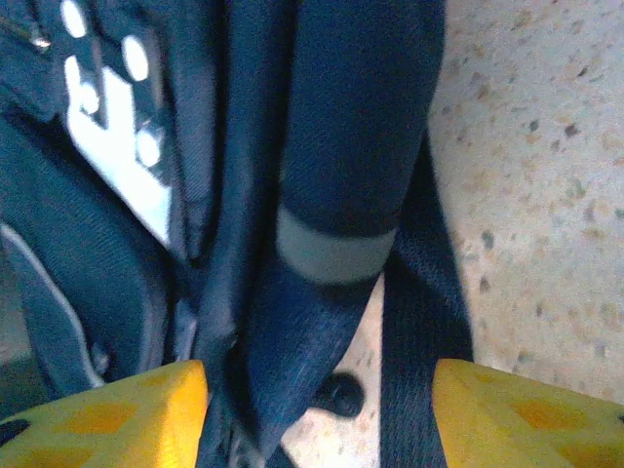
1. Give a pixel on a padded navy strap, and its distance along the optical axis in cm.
column 341, row 195, 8 cm
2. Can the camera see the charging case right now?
no
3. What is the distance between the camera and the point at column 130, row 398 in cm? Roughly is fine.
7
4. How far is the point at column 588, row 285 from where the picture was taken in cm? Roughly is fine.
8
